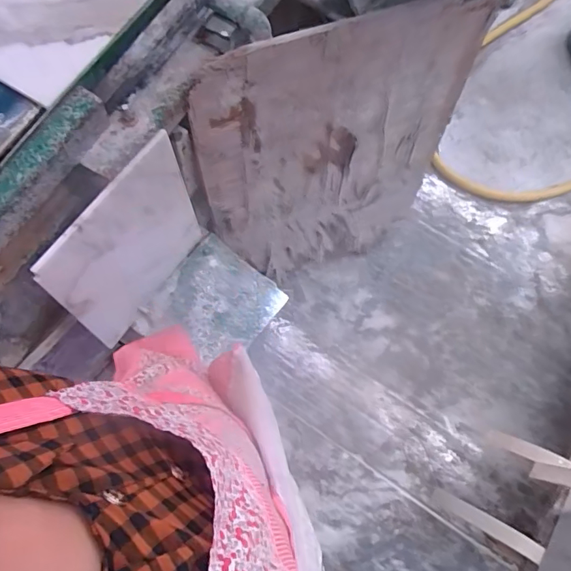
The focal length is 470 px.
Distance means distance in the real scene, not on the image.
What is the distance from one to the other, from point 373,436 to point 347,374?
0.616 ft

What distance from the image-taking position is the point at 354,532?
118.7cm

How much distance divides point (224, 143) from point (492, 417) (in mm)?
1020

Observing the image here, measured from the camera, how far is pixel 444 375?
4.441 ft

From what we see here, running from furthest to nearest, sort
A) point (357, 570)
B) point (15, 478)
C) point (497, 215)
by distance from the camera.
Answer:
point (497, 215) → point (357, 570) → point (15, 478)

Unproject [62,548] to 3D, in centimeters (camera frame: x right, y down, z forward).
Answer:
(-10.0, 11.8, 20.4)

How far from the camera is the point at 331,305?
1428mm

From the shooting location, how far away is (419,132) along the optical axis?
104.9 cm

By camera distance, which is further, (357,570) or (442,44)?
(357,570)

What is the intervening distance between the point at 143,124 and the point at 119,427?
57.4cm

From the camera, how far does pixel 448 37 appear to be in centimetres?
84.7

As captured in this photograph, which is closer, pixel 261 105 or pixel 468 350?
pixel 261 105

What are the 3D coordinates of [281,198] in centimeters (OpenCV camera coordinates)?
(-1.0, -20.0, 110.7)

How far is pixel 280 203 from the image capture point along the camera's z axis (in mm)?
1123

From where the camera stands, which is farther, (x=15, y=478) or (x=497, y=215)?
(x=497, y=215)

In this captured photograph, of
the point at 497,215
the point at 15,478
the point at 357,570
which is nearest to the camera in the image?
the point at 15,478

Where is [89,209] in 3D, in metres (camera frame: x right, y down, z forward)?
(-0.286, -0.111, 0.686)

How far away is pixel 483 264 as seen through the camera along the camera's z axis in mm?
1495

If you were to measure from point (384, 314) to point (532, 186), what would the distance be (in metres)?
0.67

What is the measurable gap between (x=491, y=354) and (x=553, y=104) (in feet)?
3.13

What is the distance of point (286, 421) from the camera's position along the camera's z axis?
4.259ft

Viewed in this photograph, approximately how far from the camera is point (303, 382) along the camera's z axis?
1363 millimetres

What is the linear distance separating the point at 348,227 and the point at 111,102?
739 millimetres
